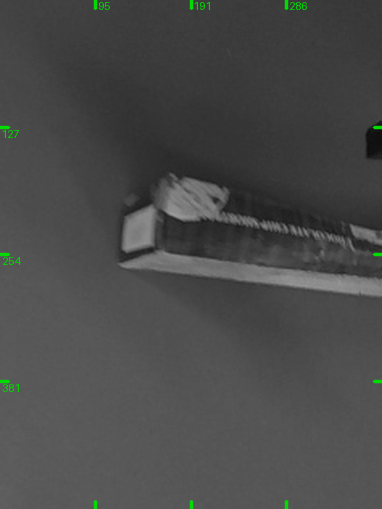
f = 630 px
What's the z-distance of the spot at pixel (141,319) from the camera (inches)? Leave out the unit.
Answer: 15.0
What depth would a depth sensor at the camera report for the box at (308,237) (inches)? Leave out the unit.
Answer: 13.0
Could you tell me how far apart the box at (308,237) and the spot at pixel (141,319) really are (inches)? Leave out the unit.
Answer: 4.6
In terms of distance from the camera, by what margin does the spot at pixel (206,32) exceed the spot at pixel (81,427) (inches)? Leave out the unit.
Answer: 2.8
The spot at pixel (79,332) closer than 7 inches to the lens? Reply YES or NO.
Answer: NO
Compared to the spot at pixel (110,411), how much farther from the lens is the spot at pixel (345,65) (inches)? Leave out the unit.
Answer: 4.0
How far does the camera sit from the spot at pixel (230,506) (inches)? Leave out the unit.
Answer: 15.1
